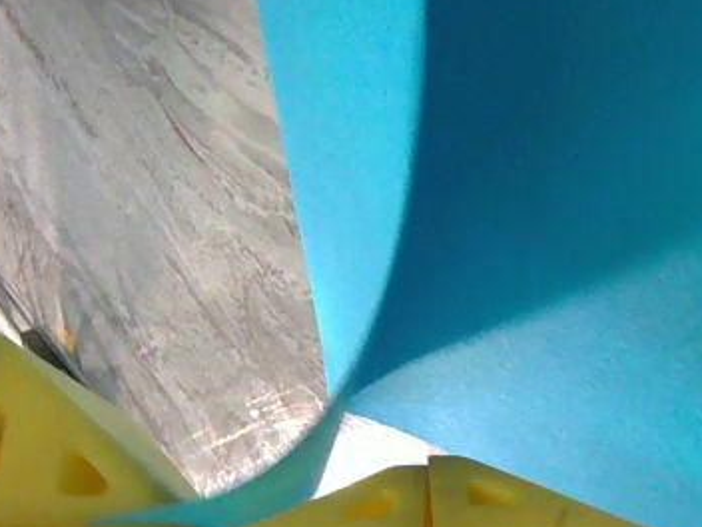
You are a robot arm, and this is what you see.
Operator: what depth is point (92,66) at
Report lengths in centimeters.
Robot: 27.1 centimeters
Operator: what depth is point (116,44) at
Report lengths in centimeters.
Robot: 24.5 centimeters
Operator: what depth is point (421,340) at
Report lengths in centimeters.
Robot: 14.8 centimeters
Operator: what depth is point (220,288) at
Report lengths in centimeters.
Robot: 23.7 centimeters
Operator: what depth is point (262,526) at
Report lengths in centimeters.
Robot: 7.7 centimeters
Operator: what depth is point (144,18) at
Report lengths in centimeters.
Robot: 21.9 centimeters
